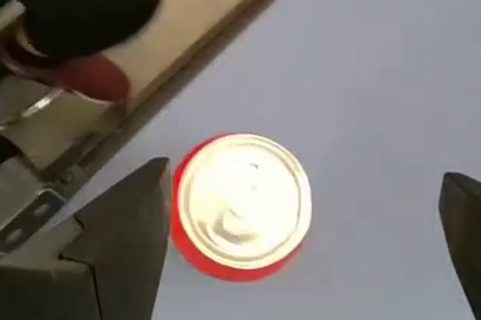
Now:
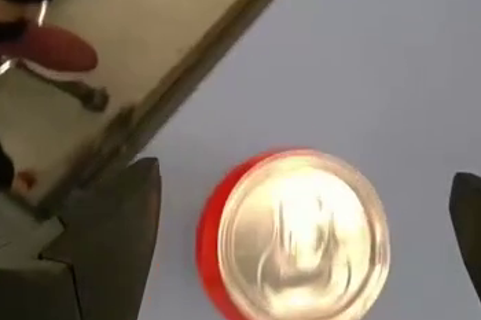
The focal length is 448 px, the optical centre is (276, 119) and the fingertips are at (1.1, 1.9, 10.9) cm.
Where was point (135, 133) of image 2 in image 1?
[130, 120]
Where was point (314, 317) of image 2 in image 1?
[254, 254]
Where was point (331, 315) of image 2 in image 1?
[268, 252]
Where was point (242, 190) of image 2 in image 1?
[199, 161]
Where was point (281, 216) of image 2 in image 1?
[226, 182]
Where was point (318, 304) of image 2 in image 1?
[257, 245]
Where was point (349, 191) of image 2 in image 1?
[280, 164]
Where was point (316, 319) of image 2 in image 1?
[256, 255]
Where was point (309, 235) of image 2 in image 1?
[249, 197]
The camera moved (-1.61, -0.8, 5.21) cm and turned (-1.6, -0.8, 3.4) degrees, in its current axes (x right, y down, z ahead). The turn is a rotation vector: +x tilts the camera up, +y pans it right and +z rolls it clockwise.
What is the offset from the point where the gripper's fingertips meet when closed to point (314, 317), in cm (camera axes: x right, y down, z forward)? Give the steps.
Same point in image 1: (254, 254)
Lens distortion: small
Corrected for the turn = (254, 254) rotated by (1.6, 0.8, -3.4) degrees = (268, 241)
Parallax in y = 241 - 317 = -76 px
Pixels from centre = 241 - 119 = 122 px
Depth = (focal length * move down - pixels from centre * move ahead) / parallax = (448 * (-0.8) - 122 * 5.21) / (-76) = (-358.4 - 635.62) / (-76) = -994.02 / (-76) = 13.1 cm
Right of the camera = (x - centre x) * depth / focal length = (314 - 276) * 13.1 / 448 = 1.1 cm
Down from the camera = (y - centre y) * depth / focal length = (317 - 119) * 13.1 / 448 = 5.8 cm
From the fingertips = (right, down, depth) - fingertips = (1.1, 5.8, 13.1) - (1.1, 1.9, 10.9) = (0.0, 3.9, 2.2) cm
If I closed now, would that point be between the fingertips? no
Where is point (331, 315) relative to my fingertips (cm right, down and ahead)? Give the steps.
Same point in image 1: (268, 252)
Lens distortion: small
Corrected for the turn = (268, 252) rotated by (1.6, 0.8, -3.4) degrees = (282, 239)
Parallax in y = 239 - 315 = -76 px
Pixels from centre = 239 - 119 = 120 px
Depth = (focal length * move down - pixels from centre * move ahead) / parallax = (448 * (-0.8) - 120 * 5.21) / (-76) = (-358.4 - 625.2) / (-76) = -983.6 / (-76) = 12.9 cm
Right of the camera = (x - centre x) * depth / focal length = (331 - 276) * 12.9 / 448 = 1.6 cm
Down from the camera = (y - centre y) * depth / focal length = (315 - 119) * 12.9 / 448 = 5.6 cm
From the fingertips = (right, down, depth) - fingertips = (1.6, 5.6, 12.9) - (1.1, 1.9, 10.9) = (0.5, 3.7, 2.0) cm
If I closed now, would that point be between the fingertips? no
